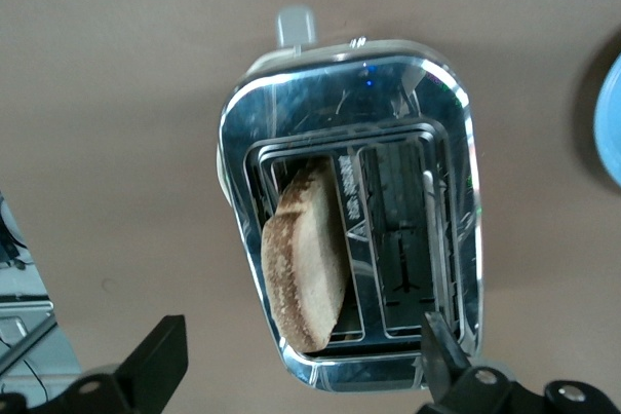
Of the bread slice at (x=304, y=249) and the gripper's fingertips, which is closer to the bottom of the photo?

The gripper's fingertips.

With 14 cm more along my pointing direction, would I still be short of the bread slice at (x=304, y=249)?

No.

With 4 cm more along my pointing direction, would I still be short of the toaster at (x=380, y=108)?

Yes.

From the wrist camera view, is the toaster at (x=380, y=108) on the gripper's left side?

No.

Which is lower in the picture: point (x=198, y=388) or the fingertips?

Point (x=198, y=388).

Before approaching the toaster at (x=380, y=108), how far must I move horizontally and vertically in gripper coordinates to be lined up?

Right by 3.7 cm; up by 9.2 cm.

